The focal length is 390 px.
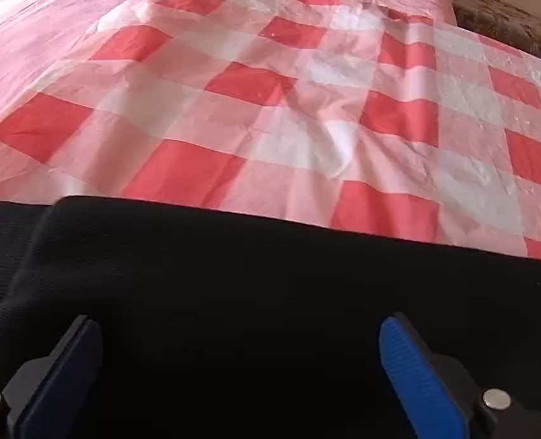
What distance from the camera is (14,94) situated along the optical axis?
1.400 ft

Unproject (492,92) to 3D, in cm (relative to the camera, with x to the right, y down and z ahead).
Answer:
(19.7, -11.1, 29.4)

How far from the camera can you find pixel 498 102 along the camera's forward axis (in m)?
0.283

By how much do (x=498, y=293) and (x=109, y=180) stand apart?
20.4 cm

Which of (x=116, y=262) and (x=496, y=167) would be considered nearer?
(x=116, y=262)

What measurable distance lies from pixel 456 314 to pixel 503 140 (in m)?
0.173

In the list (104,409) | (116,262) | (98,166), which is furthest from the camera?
(98,166)

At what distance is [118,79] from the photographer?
0.843 ft

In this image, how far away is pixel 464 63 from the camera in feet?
1.064

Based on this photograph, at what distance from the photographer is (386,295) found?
0.474ft

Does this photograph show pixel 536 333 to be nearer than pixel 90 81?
Yes

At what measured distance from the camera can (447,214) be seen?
7.92 inches

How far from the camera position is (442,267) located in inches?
6.07

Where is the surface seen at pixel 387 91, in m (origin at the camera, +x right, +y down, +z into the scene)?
(0.091, -0.097, 0.281)

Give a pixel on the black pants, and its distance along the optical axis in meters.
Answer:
[257,307], 0.133 meters

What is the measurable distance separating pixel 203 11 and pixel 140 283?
31.5 cm

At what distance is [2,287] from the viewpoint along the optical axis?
0.399ft

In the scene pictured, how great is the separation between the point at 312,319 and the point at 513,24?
148.1 cm
